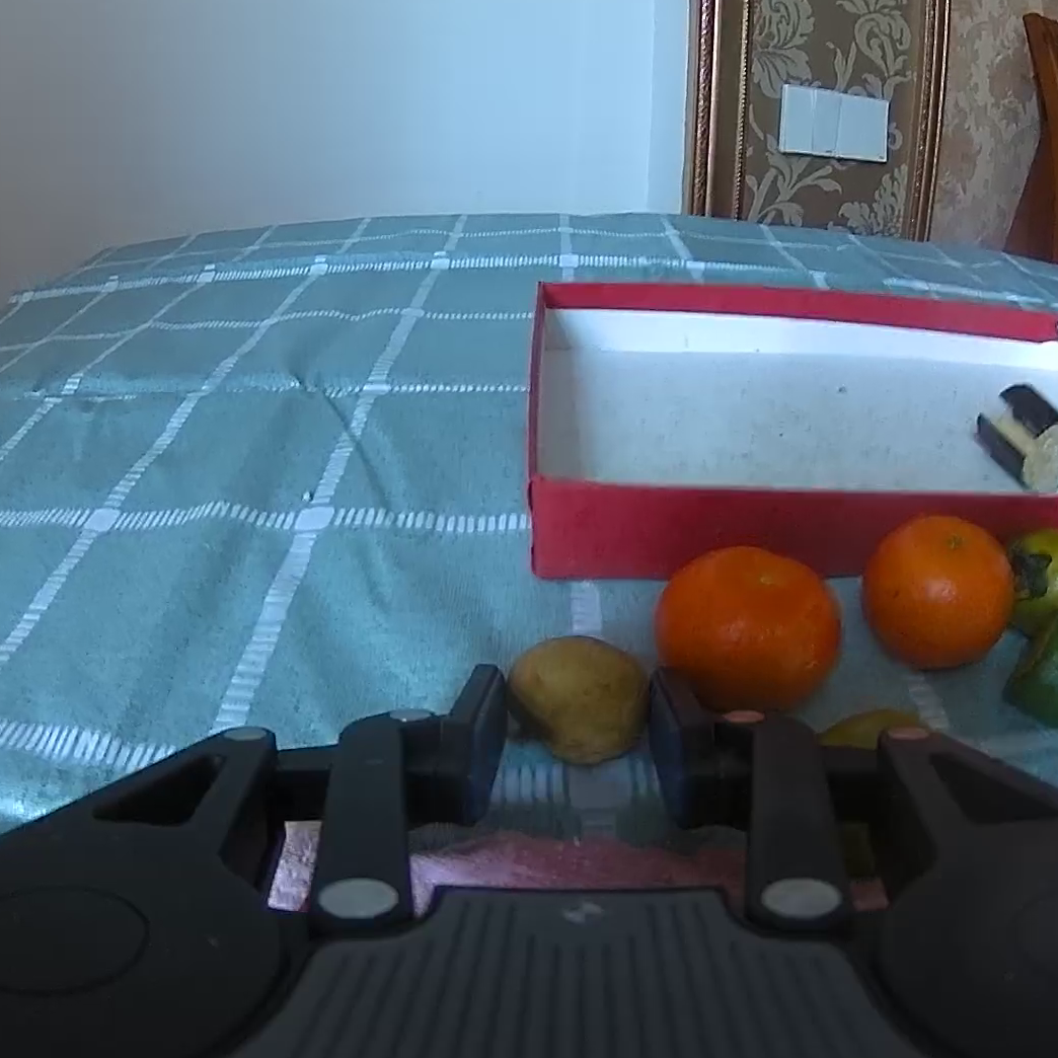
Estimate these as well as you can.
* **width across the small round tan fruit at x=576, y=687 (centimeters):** 2.8
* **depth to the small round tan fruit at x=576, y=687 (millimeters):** 144
